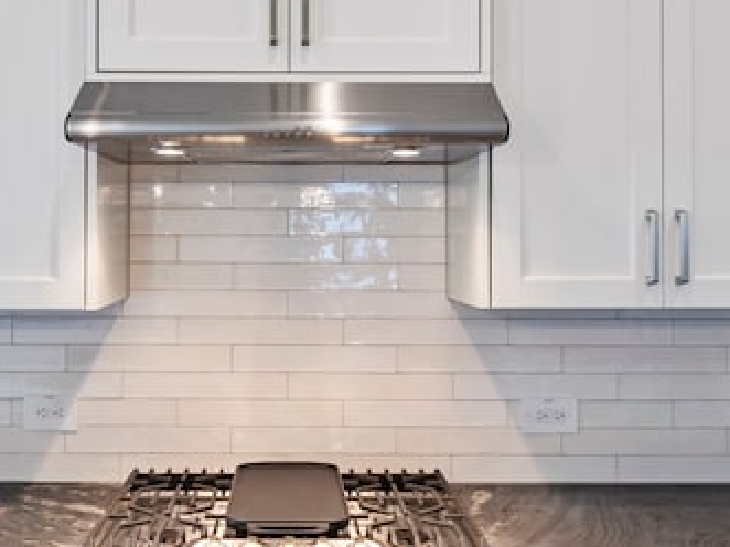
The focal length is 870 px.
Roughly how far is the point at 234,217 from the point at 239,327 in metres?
0.27

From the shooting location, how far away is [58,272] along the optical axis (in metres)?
1.71

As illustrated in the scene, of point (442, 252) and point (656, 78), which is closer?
point (656, 78)

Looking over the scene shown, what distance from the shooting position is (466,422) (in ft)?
7.04

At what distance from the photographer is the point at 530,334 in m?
2.16

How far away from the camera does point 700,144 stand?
1.80 metres

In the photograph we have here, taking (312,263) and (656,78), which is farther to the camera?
(312,263)

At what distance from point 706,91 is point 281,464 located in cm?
121

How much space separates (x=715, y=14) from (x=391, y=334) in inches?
38.6

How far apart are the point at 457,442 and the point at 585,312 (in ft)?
1.44

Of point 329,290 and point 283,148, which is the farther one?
point 329,290

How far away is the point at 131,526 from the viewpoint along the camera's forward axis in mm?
1697

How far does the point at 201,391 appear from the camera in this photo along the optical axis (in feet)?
6.86

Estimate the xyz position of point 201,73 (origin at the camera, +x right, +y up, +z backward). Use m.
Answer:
(-0.32, 0.39, -1.66)

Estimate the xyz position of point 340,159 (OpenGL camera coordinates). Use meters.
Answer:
(-0.06, 0.27, -2.06)

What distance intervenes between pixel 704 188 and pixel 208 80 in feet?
3.32

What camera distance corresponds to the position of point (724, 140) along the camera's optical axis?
1.80 meters

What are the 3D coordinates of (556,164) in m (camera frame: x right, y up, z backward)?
(0.38, 0.22, -1.78)

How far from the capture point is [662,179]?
5.89 feet

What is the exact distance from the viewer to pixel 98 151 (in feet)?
5.66

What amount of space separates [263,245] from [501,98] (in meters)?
0.68
